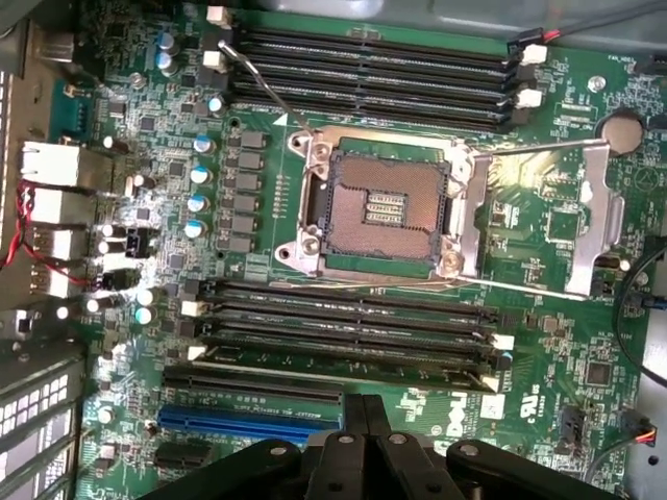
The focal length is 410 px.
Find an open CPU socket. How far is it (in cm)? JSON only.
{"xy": [380, 208], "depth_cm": 20.8}
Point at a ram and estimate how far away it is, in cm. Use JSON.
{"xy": [343, 367], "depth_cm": 19.2}
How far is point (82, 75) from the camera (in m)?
0.195
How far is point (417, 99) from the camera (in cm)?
20.3
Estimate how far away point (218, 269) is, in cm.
20.9
